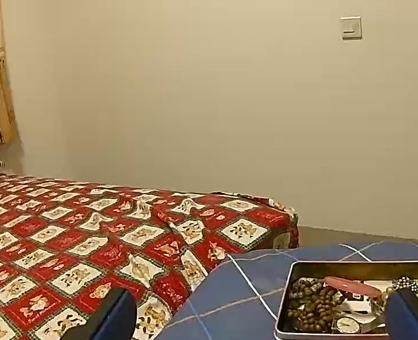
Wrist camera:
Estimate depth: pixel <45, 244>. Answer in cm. 75.0
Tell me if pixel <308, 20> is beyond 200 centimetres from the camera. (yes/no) no
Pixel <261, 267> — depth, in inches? 20.6
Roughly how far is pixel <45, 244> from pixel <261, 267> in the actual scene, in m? 0.514
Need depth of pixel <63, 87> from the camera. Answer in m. 2.317
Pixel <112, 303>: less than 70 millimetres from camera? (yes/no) no
